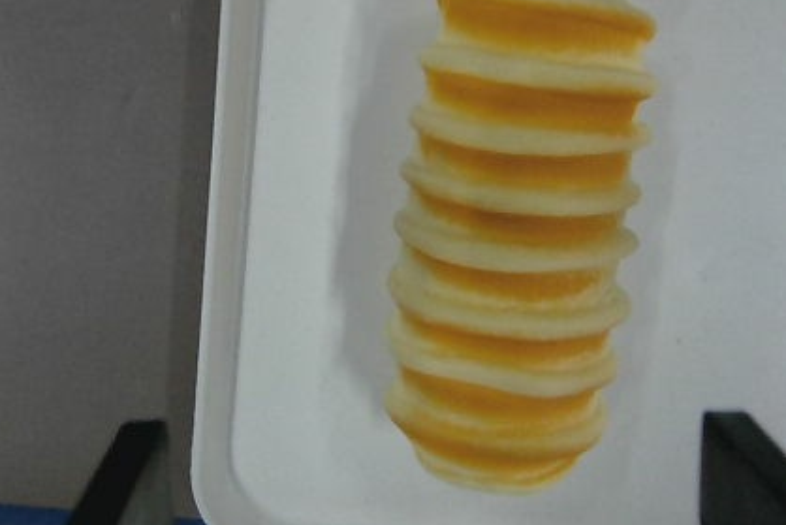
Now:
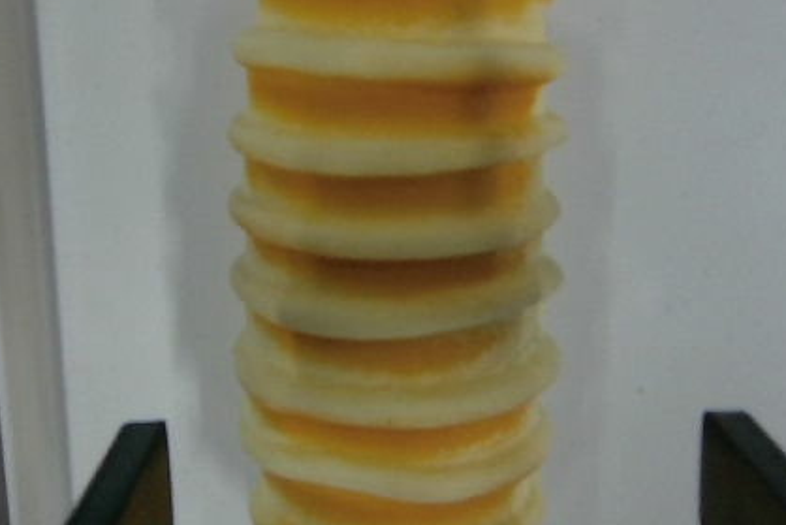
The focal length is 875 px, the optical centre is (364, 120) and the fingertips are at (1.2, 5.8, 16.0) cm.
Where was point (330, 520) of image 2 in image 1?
[458, 407]
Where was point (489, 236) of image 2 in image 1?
[595, 205]
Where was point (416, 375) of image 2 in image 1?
[535, 301]
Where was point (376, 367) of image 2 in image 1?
[507, 293]
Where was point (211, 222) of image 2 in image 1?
[375, 187]
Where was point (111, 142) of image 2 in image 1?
[305, 120]
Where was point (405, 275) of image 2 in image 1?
[537, 228]
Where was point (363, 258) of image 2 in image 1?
[511, 213]
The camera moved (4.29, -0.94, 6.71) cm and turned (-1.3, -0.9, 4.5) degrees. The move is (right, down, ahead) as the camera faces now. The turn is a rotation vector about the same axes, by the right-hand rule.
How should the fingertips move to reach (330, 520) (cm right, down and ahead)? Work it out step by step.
Match in image 1: (458, 407)
Lens distortion: small
Corrected for the turn = (458, 407) rotated by (1.3, 0.9, -4.5) degrees = (493, 377)
Parallax in x = 493 - 330 = 163 px
Pixels from centre = 493 - 364 = 129 px
Depth = (focal length * move right - pixels from centre * move ahead) / parallax = (875 * 4.29 - 129 * 6.71) / 163 = (3753.75 - 865.59) / 163 = 2888.16 / 163 = 17.7 cm
Right of the camera = (x - centre x) * depth / focal length = (330 - 364) * 17.7 / 875 = -0.7 cm
Down from the camera = (y - centre y) * depth / focal length = (520 - 120) * 17.7 / 875 = 8.1 cm
From the fingertips = (right, down, depth) - fingertips = (-0.7, 8.1, 17.7) - (1.2, 5.8, 16.0) = (-1.9, 2.3, 1.7) cm
Between the fingers? no
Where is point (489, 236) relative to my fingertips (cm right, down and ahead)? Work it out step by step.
Match in image 1: (595, 205)
Lens distortion: small
Corrected for the turn = (595, 205) rotated by (1.3, 0.9, -4.5) degrees = (615, 166)
Parallax in x = 615 - 489 = 126 px
Pixels from centre = 615 - 364 = 251 px
Depth = (focal length * move right - pixels from centre * move ahead) / parallax = (875 * 4.29 - 251 * 6.71) / 126 = (3753.75 - 1684.21) / 126 = 2069.54 / 126 = 16.4 cm
Right of the camera = (x - centre x) * depth / focal length = (489 - 364) * 16.4 / 875 = 2.3 cm
Down from the camera = (y - centre y) * depth / focal length = (236 - 120) * 16.4 / 875 = 2.2 cm
From the fingertips = (right, down, depth) - fingertips = (2.3, 2.2, 16.4) - (1.2, 5.8, 16.0) = (1.1, -3.6, 0.4) cm
Between the fingers? no
